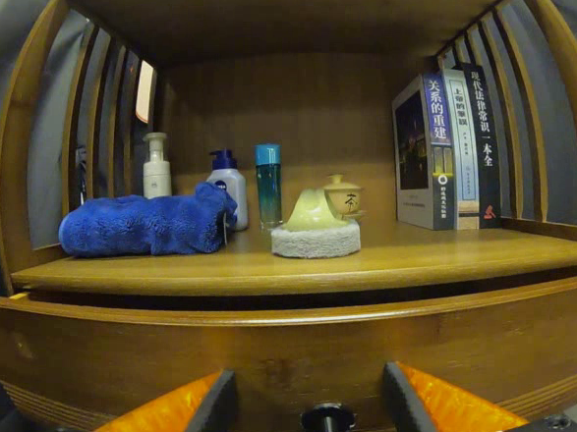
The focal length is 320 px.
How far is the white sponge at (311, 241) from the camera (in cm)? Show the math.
Actual size: about 7.5 cm
Edge pixels: (272, 245), (360, 237)
Size in pixels = sqrt((360 - 272)^2 + (245 - 237)^2) = 88 px
Depth = focal length * actual size / size in pixels = 320 * 7.5 / 88 = 27.3 cm
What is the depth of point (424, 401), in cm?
10.7
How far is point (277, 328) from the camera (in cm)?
14.5
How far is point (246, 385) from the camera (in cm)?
15.0
